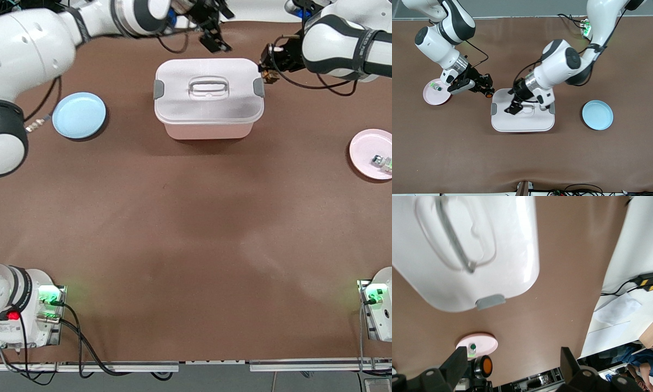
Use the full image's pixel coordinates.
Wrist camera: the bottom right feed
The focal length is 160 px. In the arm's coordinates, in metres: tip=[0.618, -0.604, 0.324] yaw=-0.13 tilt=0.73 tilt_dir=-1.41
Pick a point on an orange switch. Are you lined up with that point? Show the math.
Orange switch: pixel (484, 366)
Where the gripper would land if lowered vertically: (493, 264)
Error right in the image ≈ -0.065 m
Error up in the image ≈ -0.230 m
Image right, in the arm's axes = (cos(yaw), sin(yaw)) = (cos(-0.13), sin(-0.13)) = (0.992, -0.130)
Image up, in the arm's axes = (-sin(yaw), cos(yaw)) = (0.130, 0.992)
Move = error right × image right + error up × image up = -0.065 × (0.992, -0.130) + (-0.230) × (0.130, 0.992) = (-0.094, -0.220) m
New position = tip + move = (0.618, -0.604) + (-0.094, -0.220) = (0.524, -0.824) m
Distance to move = √((-0.094)² + (-0.220)²) = 0.239 m
Lined up (within 0.02 m)? 0.239 ≥ 0.02, so no
